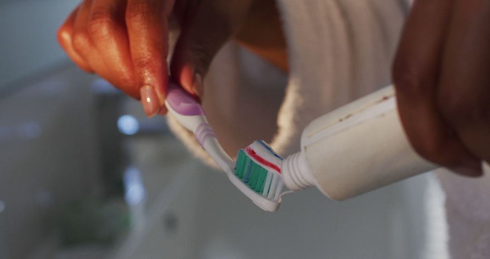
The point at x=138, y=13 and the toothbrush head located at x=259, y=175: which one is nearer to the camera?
toothbrush head located at x=259, y=175

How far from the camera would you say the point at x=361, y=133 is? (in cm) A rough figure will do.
26

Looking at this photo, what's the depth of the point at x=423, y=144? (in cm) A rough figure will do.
24

